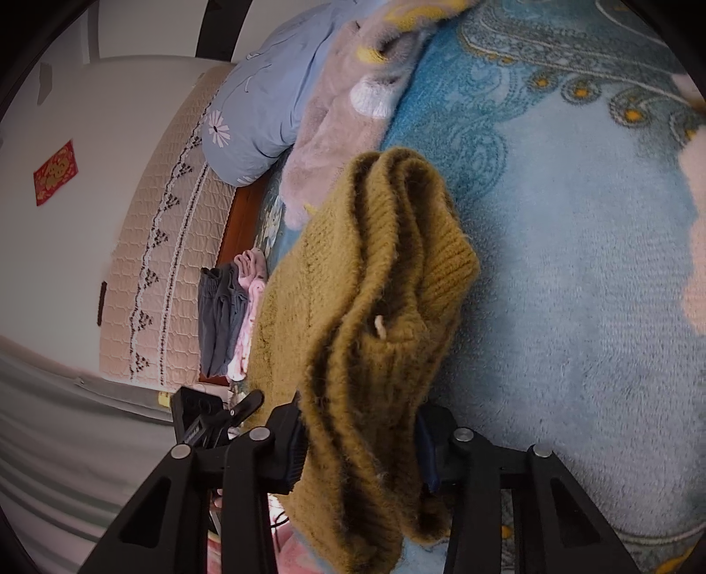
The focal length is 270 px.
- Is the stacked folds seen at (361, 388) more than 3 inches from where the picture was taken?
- yes
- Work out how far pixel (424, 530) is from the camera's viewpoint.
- 3.3 inches
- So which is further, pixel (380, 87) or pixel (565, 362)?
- pixel (380, 87)
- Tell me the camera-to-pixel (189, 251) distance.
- 35.3 inches
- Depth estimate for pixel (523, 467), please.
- 2.4 inches
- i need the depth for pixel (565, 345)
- 2.8 inches
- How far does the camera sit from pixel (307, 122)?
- 14.7 inches
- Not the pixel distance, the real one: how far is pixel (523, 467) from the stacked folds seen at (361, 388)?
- 2.4 inches
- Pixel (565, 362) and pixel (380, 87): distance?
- 9.3 inches
